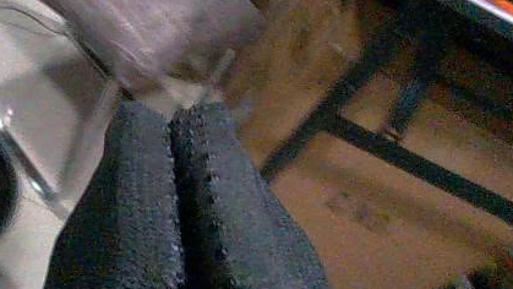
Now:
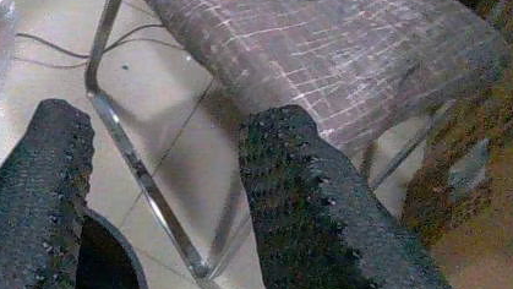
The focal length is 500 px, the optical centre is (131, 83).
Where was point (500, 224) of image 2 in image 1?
[256, 131]
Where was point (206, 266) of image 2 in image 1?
[54, 191]
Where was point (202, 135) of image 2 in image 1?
[48, 96]
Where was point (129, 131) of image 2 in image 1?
out of view
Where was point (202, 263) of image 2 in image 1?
[51, 190]
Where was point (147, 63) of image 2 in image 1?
out of view
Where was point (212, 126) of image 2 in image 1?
[56, 90]
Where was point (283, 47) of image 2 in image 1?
out of view
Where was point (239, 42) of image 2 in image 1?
out of view
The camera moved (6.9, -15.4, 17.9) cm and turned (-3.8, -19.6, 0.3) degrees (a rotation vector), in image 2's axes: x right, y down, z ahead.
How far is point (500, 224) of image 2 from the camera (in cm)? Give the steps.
Match in image 1: (256, 131)
Lens distortion: small
With the camera's turn undone = (256, 131) rotated by (3.8, 19.6, -0.3) degrees = (463, 101)
Shift in y = 101 - 224 = -123 px
Pixels from centre = 101 - 83 = 18 px
Depth = (focal length * move down - pixels from centre * move ahead) / shift = (500 * (-15.4) - 18 * 17.9) / (-123) = (-7700 - 322.2) / (-123) = -8022.2 / (-123) = 65.2 cm
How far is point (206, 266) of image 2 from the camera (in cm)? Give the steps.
Match in image 1: (54, 191)
Lens distortion: small
With the camera's turn undone = (54, 191) rotated by (3.8, 19.6, -0.3) degrees = (227, 157)
Shift in y = 157 - 266 = -109 px
Pixels from centre = 157 - 83 = 74 px
Depth = (focal length * move down - pixels from centre * move ahead) / shift = (500 * (-15.4) - 74 * 17.9) / (-109) = (-7700 - 1324.6) / (-109) = -9024.6 / (-109) = 82.8 cm
